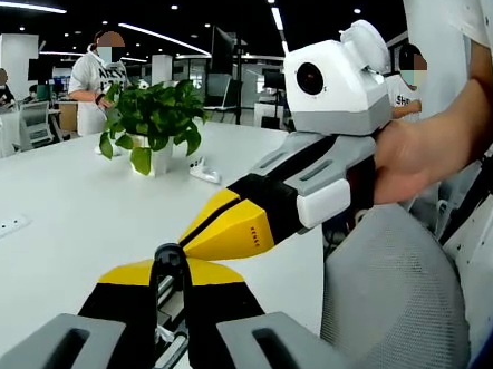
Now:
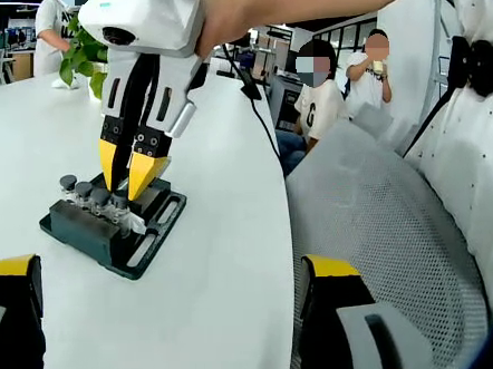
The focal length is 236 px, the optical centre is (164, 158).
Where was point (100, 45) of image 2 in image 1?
[139, 118]
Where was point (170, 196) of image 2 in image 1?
hidden
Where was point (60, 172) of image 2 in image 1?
[100, 262]
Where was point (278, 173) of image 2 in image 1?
[319, 253]
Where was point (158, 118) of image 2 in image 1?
moved
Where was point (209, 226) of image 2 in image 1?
hidden
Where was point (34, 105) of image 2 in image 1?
[76, 175]
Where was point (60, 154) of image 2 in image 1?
[101, 240]
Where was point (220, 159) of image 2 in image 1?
hidden
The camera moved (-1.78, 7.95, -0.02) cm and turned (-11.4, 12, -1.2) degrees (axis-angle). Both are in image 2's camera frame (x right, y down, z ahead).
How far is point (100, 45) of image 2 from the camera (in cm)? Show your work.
Same point in image 1: (139, 118)
Lens distortion: too large to triangulate
Depth by eye ≈ 60.7 cm
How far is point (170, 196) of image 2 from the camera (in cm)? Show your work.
Same point in image 1: hidden, so can't triangulate
Depth by eye ≈ 32.4 cm
